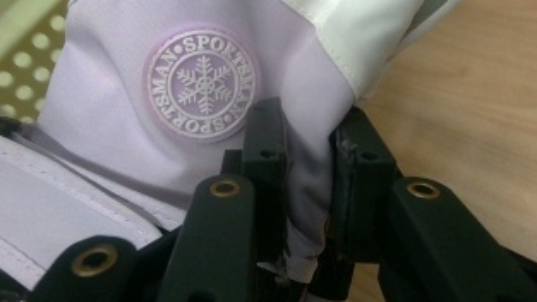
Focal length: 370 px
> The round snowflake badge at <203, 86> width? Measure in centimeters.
2.7 cm
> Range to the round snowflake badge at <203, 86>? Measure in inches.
3.5 in
